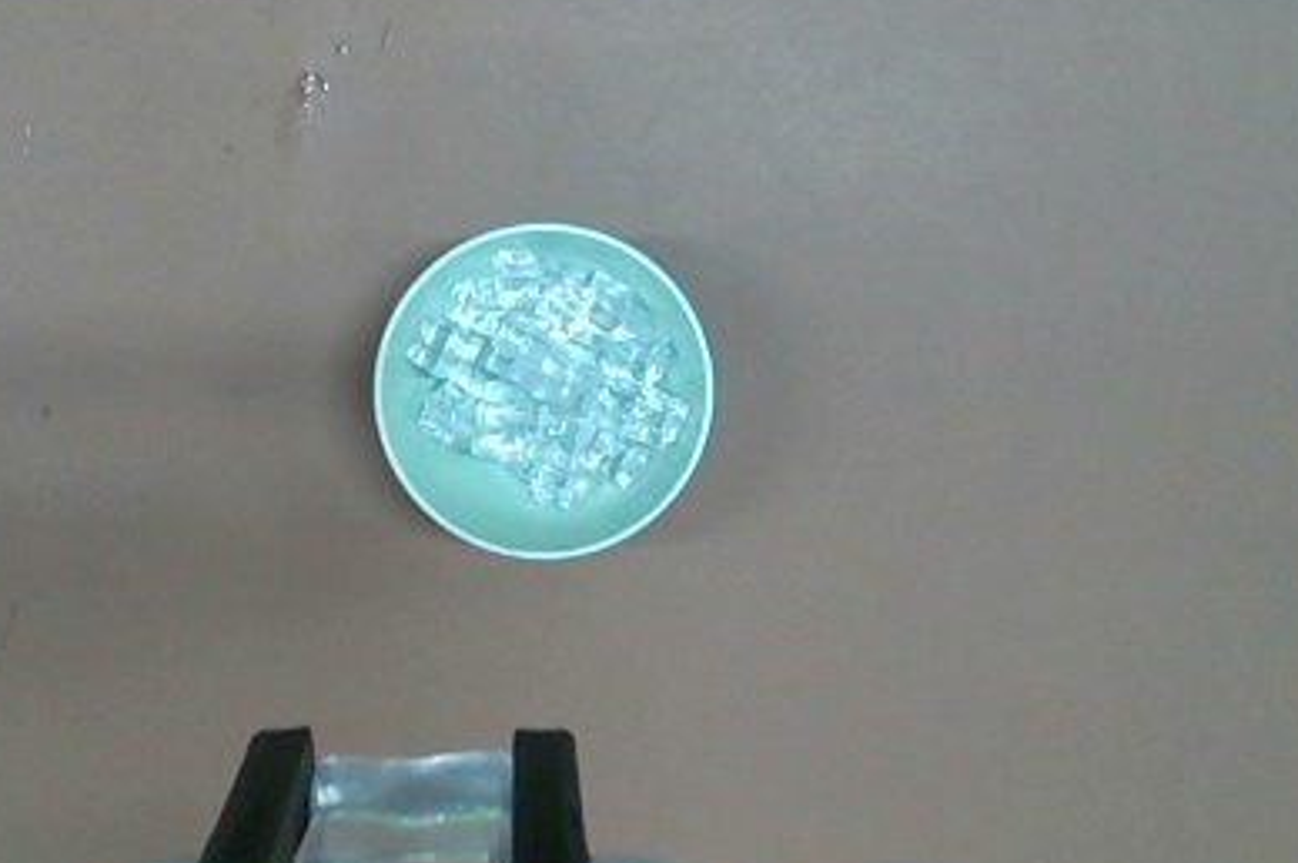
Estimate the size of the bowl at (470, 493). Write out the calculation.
True span ≈ 13.7 cm
Edge pixels: (376, 391), (710, 391)
Apparent span = 710 - 376 = 334 px
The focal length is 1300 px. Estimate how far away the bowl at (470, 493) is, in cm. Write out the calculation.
Distance = focal length · true span / apparent span = 1300 · 13.7 / 334 = 53.3 cm
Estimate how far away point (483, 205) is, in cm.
55.8
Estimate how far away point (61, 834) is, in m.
0.594
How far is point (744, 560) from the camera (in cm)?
57.2
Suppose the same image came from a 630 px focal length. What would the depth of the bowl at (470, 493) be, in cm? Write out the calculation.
Distance = focal length · true span / apparent span = 630 · 13.7 / 334 = 25.8 cm
